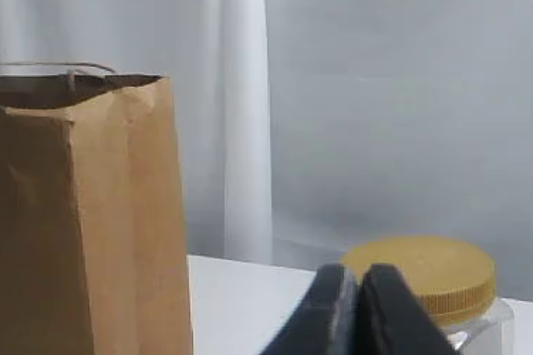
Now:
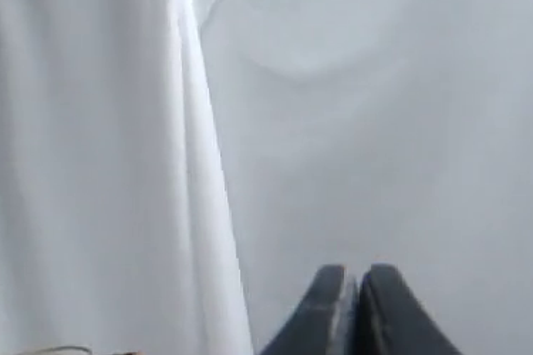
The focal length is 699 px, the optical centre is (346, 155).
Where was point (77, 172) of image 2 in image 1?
out of view
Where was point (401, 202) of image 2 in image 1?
out of view
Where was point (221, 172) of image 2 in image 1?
out of view
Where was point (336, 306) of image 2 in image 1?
on the gripper
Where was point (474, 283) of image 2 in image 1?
[505, 85]
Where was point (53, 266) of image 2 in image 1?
out of view
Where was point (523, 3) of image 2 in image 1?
out of view
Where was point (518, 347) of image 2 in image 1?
out of view
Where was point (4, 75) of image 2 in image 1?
out of view
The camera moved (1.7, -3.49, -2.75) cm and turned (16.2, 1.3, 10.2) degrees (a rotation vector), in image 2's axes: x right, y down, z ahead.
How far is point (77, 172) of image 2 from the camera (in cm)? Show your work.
Match in image 1: out of view, so can't triangulate
Depth ≈ 102.8 cm
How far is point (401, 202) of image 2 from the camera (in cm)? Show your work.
Match in image 1: out of view, so can't triangulate
Depth ≈ 86.9 cm
